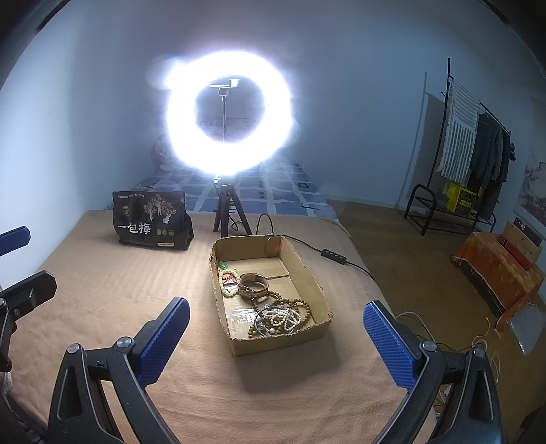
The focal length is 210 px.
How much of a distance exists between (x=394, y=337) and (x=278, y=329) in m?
0.285

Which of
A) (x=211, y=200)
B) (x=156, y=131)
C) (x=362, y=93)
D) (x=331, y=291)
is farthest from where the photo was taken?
(x=362, y=93)

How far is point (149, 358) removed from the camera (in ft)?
0.205

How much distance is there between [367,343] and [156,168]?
137.1 cm

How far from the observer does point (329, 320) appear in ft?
0.984

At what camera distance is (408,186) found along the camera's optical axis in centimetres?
186.5

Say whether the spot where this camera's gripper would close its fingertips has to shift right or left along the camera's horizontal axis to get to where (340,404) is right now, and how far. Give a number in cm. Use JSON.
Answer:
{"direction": "right", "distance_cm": 9.8}

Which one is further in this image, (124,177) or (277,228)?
(124,177)

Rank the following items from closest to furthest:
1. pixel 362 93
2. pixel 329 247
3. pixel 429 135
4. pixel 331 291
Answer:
pixel 331 291, pixel 329 247, pixel 362 93, pixel 429 135

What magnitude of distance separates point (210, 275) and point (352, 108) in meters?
1.746

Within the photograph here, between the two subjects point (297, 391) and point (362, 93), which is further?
point (362, 93)

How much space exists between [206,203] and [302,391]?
2.399ft

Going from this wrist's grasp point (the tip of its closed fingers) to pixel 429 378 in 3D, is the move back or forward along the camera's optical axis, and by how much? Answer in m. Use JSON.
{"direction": "back", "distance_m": 0.085}

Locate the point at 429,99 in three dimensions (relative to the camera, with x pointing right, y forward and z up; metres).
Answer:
(1.571, 1.338, 1.399)

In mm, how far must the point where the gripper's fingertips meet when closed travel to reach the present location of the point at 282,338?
190

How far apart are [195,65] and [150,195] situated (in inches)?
12.92

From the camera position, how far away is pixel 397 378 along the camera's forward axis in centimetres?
6.2

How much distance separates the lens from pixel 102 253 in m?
0.441

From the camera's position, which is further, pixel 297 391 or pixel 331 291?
pixel 331 291

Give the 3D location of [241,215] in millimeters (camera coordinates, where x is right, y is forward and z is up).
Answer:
(-87, 549, 58)

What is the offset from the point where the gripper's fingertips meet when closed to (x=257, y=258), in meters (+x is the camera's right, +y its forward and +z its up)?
(-0.044, 0.383, -0.014)

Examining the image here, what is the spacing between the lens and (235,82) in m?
0.332

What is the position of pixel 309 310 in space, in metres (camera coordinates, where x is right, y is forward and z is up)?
(0.064, 0.373, -0.137)

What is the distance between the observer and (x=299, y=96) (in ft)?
4.595

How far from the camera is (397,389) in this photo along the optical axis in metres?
0.242

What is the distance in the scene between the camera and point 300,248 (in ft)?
1.905

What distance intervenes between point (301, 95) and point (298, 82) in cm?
11.8
